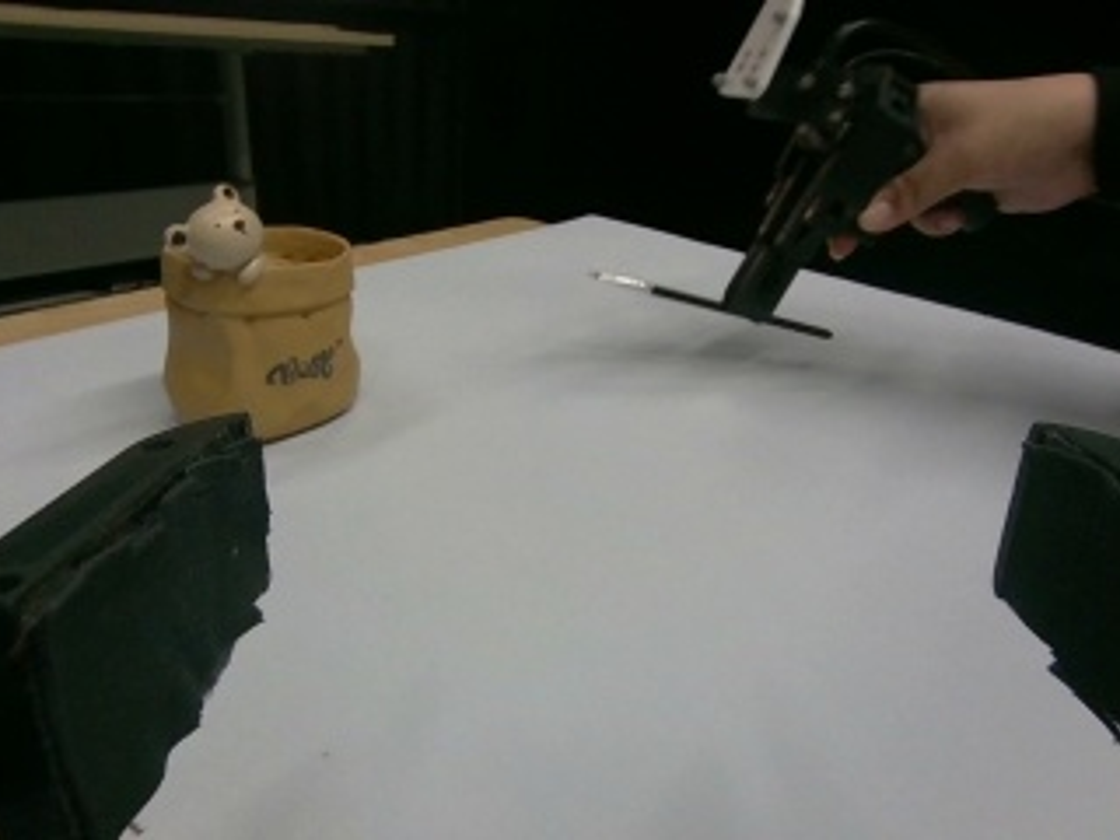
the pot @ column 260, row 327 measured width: 2.9 inches.
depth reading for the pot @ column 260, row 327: 12.1 inches.
